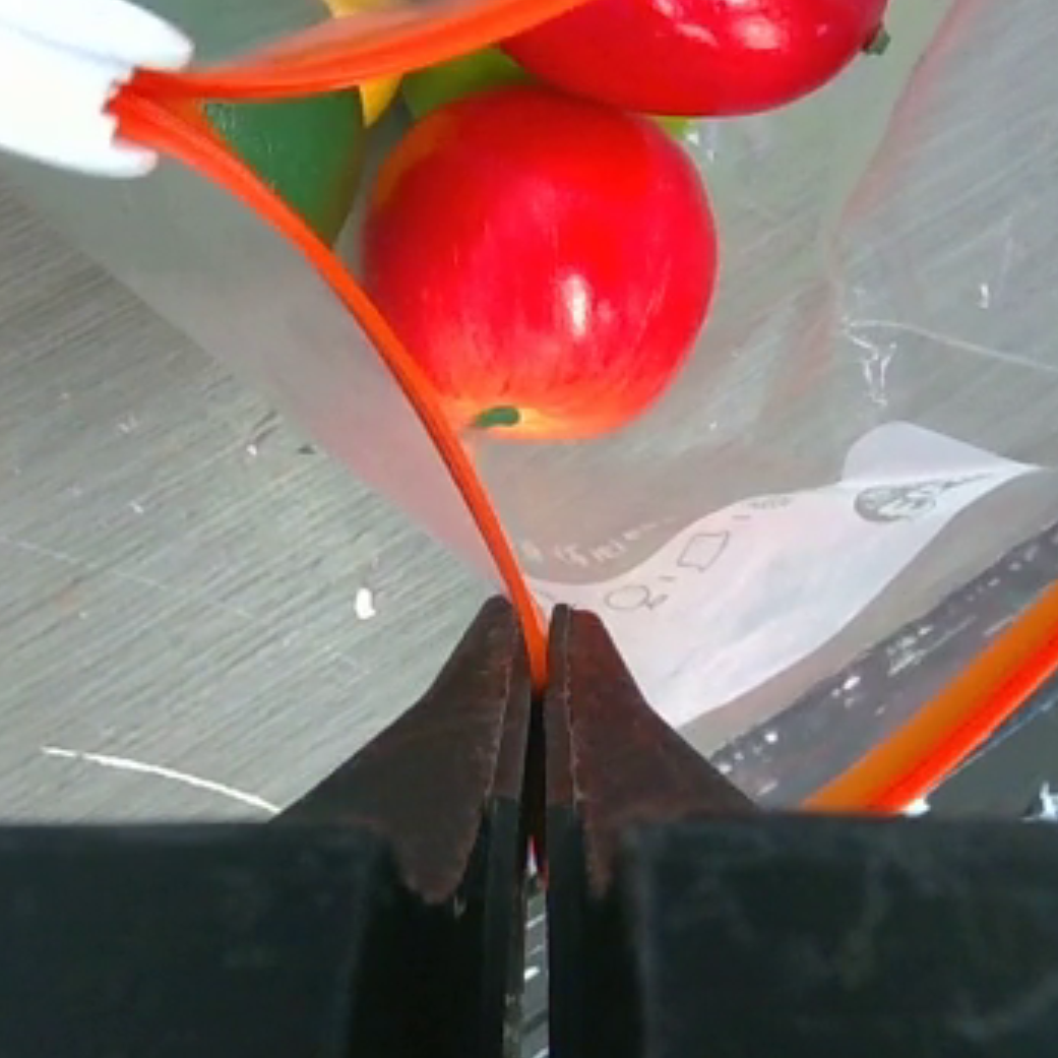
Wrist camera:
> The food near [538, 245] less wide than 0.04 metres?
No.
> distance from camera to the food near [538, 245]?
Approximately 0.24 metres.
